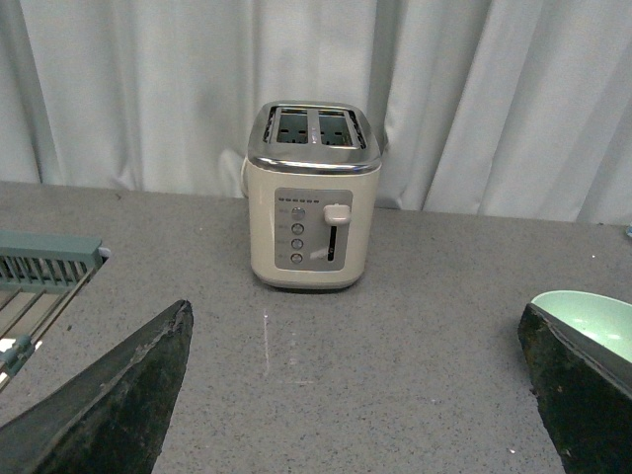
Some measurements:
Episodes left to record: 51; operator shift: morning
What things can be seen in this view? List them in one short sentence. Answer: There is a cream and silver toaster, part of a grey-green rack, part of a pale green bowl or dish, a grey speckled surface, a light curtain and two dark gripper fingers.
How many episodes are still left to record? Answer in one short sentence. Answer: There are 51 episodes left to record.
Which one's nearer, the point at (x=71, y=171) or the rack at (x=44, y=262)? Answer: rack at (x=44, y=262)
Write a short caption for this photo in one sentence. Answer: A cream toaster stands on a grey surface in front of a pale curtain, seen from between two dark gripper fingers.
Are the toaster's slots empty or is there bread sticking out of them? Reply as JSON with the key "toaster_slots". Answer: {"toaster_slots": "empty"}
